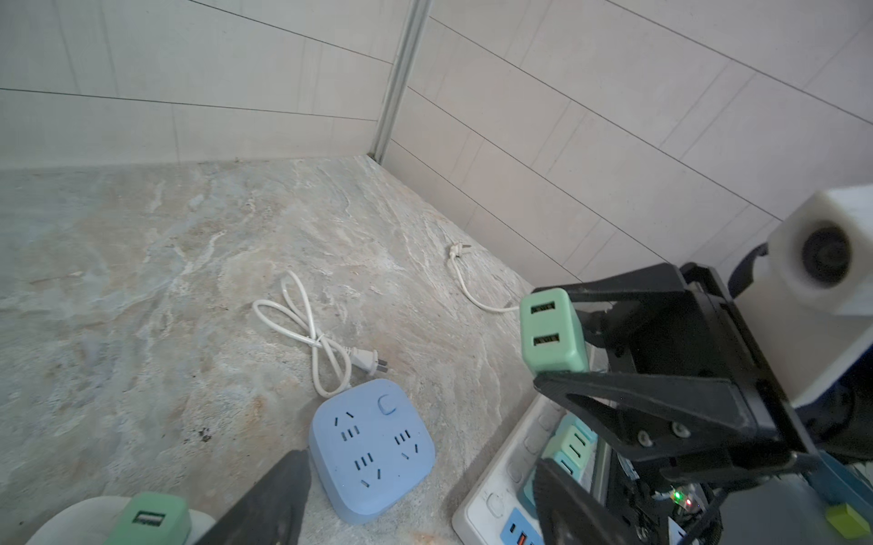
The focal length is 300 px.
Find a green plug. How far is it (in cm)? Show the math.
Pixel: (553, 339)
Edge pixels: (543, 291), (557, 370)
Size in pixels = sqrt((557 - 543)^2 + (370 - 291)^2) = 80 px
Real size ≈ 4.1 cm
Depth = focal length * real size / size in pixels = 300 * 4.1 / 80 = 15.4 cm
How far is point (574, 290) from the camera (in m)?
0.172
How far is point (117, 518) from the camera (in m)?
0.183
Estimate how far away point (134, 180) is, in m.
0.412
